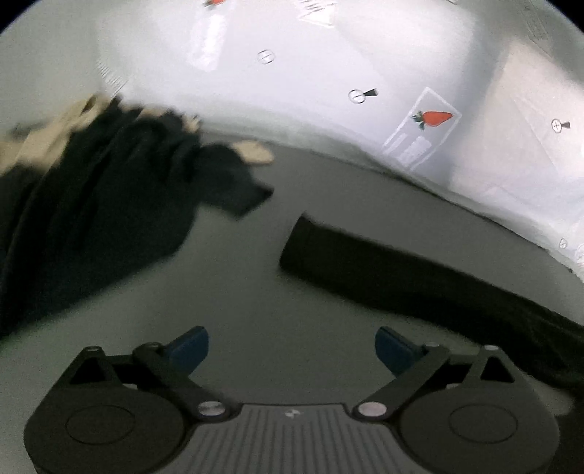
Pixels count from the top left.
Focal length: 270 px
Can you tell me which is farther away, point (273, 242) or point (341, 453)? Reply in plain English.
Answer: The more distant is point (273, 242).
What distance is there between point (164, 144) and point (62, 193)? [centimetres] Reply in plain English.
Answer: That's roughly 16.0 centimetres.
Checking: how far is point (341, 453) from point (273, 242)? [centimetres] Reply in plain English.
Answer: Estimated: 29.0 centimetres.
What's the distance from my viewpoint to point (173, 67)? [centimetres] Reply in plain English.
Answer: Somewhere near 45.3 centimetres.
What is the true 3D distance from point (173, 67) to point (144, 88)? [centimetres] Reply in plain English.
Answer: Straight line: 11.2 centimetres.
Work out which of point (144, 88) and point (62, 193) is closer to the camera. Reply in plain English.
Answer: It's point (62, 193).
Give me the range from the camera to point (164, 144). [centimetres] Reply in plain English.
Answer: Around 32.4 centimetres.
